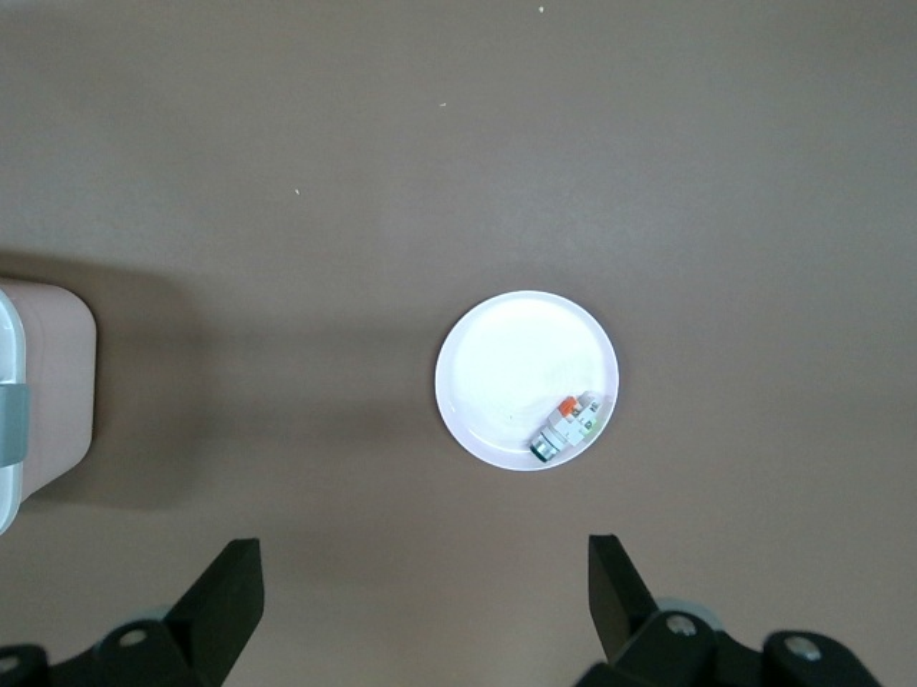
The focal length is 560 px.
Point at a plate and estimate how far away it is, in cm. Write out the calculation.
Location: (523, 351)
Edges: (436, 380), (618, 380)
Apparent span = 618 - 436 = 182 px
Actual span ~ 18.3 cm
Distance = focal length * actual span / apparent span = 560 * 18.3 / 182 = 56.3 cm
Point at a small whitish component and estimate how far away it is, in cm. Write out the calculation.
Location: (570, 421)
Edges: (535, 455), (600, 396)
Apparent span = sqrt((600 - 535)**2 + (455 - 396)**2) = 88 px
Actual span ~ 8.8 cm
Distance = focal length * actual span / apparent span = 560 * 8.8 / 88 = 56.0 cm
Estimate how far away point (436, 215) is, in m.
0.55
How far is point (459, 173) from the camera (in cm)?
54.6
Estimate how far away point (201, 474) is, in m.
0.59
